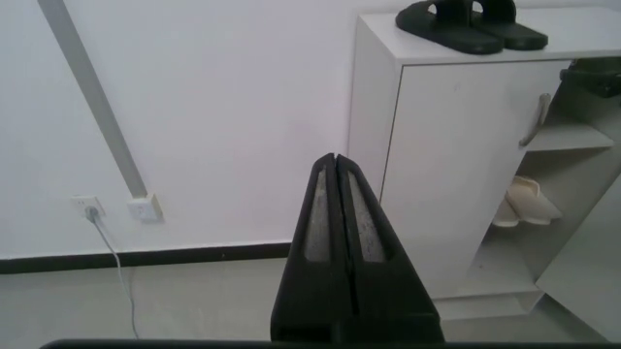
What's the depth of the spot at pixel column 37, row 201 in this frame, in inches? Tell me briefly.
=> Along the camera's viewing axis, the spot at pixel column 37, row 201 is 28.7 inches out.
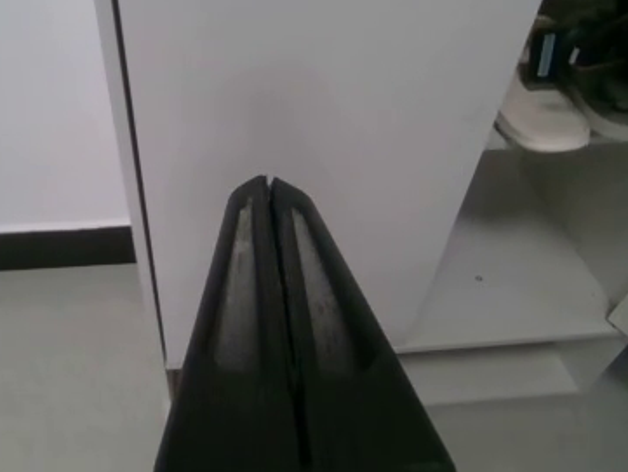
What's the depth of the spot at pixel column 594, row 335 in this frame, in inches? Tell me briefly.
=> Along the camera's viewing axis, the spot at pixel column 594, row 335 is 21.4 inches out.
